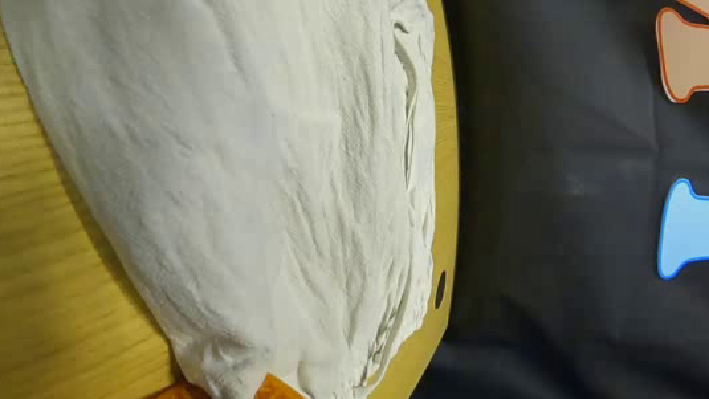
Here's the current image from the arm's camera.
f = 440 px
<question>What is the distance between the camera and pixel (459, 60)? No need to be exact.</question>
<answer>0.62 metres from the camera.</answer>
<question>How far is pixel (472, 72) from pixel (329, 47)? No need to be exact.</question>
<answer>I'd say 0.51 metres.</answer>
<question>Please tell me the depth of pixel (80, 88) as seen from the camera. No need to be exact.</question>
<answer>It's 0.07 metres away.</answer>
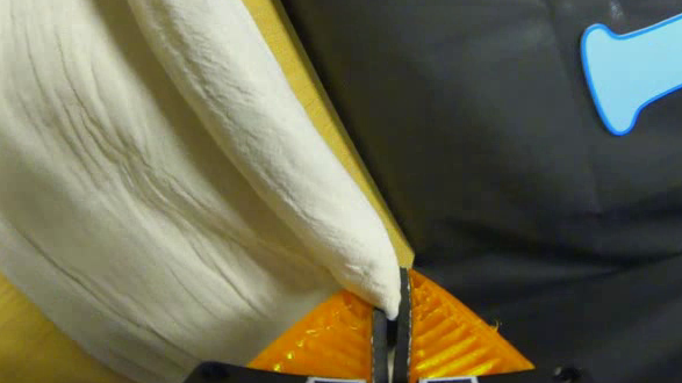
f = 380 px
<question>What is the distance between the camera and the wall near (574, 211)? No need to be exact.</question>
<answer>0.49 metres from the camera.</answer>
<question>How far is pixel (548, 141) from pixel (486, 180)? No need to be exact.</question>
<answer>I'd say 0.11 metres.</answer>
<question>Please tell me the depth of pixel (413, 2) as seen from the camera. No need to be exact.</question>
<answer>It's 0.37 metres away.</answer>
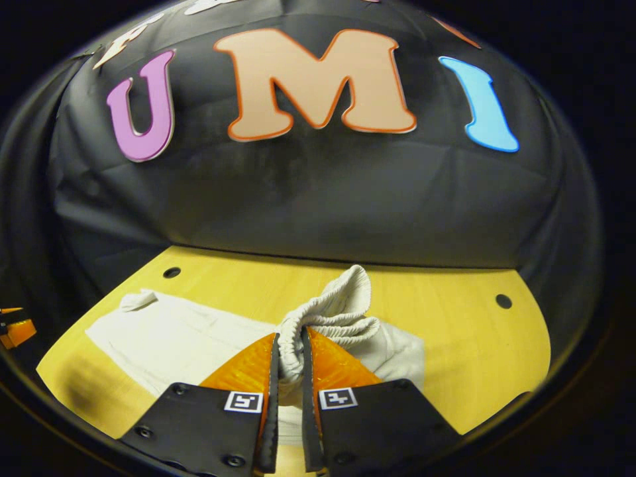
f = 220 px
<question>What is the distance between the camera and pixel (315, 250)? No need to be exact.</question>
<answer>0.49 metres from the camera.</answer>
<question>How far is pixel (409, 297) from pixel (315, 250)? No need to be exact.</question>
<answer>I'd say 0.24 metres.</answer>
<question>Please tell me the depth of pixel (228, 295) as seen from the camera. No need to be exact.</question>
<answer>It's 0.41 metres away.</answer>
